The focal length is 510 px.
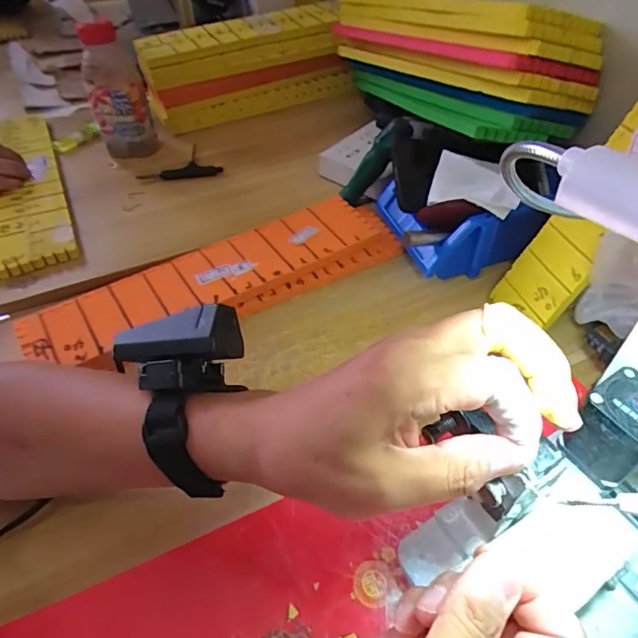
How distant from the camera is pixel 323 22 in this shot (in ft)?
2.452

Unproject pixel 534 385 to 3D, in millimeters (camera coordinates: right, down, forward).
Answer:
(94, 29, 220)

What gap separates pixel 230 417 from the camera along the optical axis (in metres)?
0.259

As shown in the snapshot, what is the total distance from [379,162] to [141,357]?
37.1 cm

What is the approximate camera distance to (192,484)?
0.929 feet

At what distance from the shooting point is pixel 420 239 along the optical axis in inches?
18.67

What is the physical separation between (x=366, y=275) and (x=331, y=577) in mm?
294

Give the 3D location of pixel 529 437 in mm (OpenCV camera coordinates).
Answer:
(90, 50, 215)

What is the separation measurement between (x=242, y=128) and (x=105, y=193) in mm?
232

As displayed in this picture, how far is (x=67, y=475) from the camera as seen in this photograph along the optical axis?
1.015ft

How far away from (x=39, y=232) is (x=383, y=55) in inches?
18.93

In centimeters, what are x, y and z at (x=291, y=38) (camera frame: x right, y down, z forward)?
(-4.1, -41.6, 75.3)

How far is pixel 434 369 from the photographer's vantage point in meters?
0.206

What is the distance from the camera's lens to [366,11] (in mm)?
667

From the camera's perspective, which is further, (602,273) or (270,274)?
(270,274)

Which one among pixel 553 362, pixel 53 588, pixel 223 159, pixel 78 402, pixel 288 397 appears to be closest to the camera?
pixel 553 362

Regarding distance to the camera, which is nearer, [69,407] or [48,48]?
[69,407]

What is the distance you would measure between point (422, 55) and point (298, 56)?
24.0 centimetres

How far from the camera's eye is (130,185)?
65.6 centimetres

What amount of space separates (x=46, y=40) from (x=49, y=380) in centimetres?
98.7

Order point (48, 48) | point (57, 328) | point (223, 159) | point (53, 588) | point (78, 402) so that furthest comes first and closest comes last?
point (48, 48), point (223, 159), point (57, 328), point (53, 588), point (78, 402)

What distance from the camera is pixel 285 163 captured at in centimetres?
69.4

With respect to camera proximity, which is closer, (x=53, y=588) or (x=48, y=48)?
(x=53, y=588)
